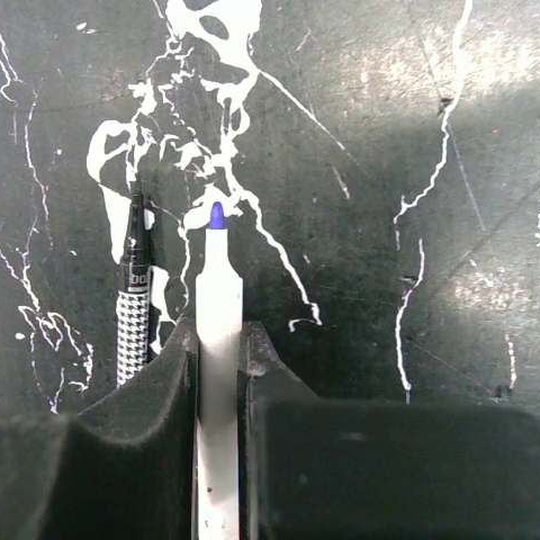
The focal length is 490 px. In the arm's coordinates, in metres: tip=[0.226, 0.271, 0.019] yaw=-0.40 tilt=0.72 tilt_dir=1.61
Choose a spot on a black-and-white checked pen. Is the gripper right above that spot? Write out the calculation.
Black-and-white checked pen: at (133, 326)
Going straight down, the gripper lands at: (231, 326)
Gap right in the image ~ -0.032 m
Gap up in the image ~ -0.003 m
Image right, in the arm's axes = (cos(yaw), sin(yaw)) = (cos(-0.40), sin(-0.40)) = (0.921, -0.389)
Image up, in the arm's axes = (-sin(yaw), cos(yaw)) = (0.389, 0.921)
Move = gap right * image right + gap up * image up = -0.032 * (0.921, -0.389) + (-0.003) * (0.389, 0.921) = (-0.031, 0.010) m
Target = tip + move = (0.226, 0.271) + (-0.031, 0.010) = (0.195, 0.281) m
Distance to move = sqrt((-0.031)**2 + 0.010**2) = 0.033 m
Lined up (within 0.02 m)? 0.033 >= 0.02, so no
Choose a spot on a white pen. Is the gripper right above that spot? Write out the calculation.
White pen: at (218, 305)
Going straight down, the gripper lands at: (231, 326)
Gap right in the image ~ 0.003 m
Gap up in the image ~ 0.012 m
Image right, in the arm's axes = (cos(yaw), sin(yaw)) = (cos(-0.40), sin(-0.40)) = (0.921, -0.389)
Image up, in the arm's axes = (-sin(yaw), cos(yaw)) = (0.389, 0.921)
Move = gap right * image right + gap up * image up = 0.003 * (0.921, -0.389) + 0.012 * (0.389, 0.921) = (0.007, 0.010) m
Target = tip + move = (0.226, 0.271) + (0.007, 0.010) = (0.233, 0.281) m
Distance to move = sqrt(0.007**2 + 0.010**2) = 0.012 m
Lined up (within 0.02 m)? 0.012 < 0.02, so yes
